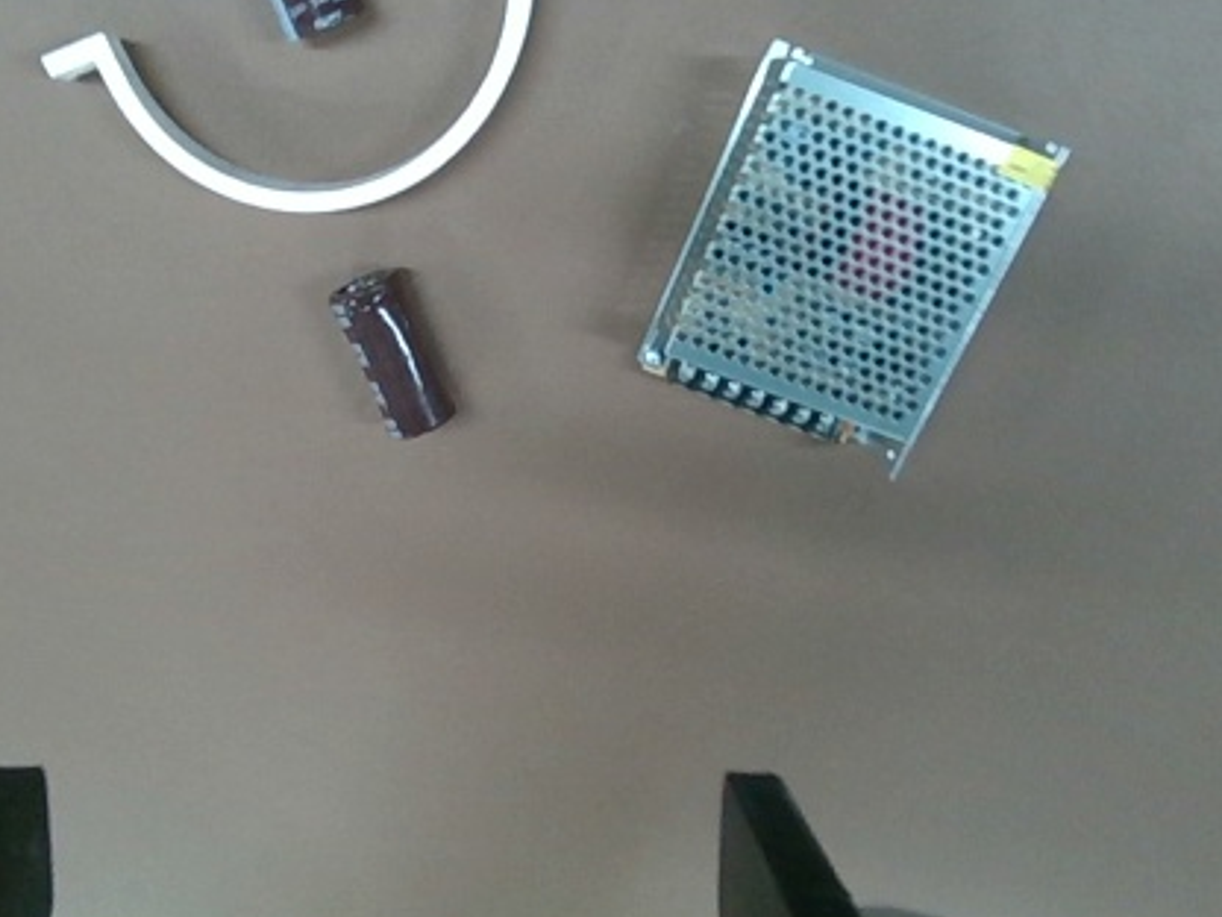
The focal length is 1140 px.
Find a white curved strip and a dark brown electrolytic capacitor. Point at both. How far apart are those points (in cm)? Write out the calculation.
White curved strip: pixel (104, 54), depth ≈ 40.4 cm
Dark brown electrolytic capacitor: pixel (371, 304), depth ≈ 43.0 cm
Difference across the image ≈ 12.8 cm
Depth difference = 43.0 − 40.4 = 2.6 cm
Straight-line distance = √(difference across the image² + depth difference²) = √(12.8² + 2.6²) = 13.1 cm
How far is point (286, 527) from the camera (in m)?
0.49
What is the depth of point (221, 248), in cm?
44.9
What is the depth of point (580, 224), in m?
0.44
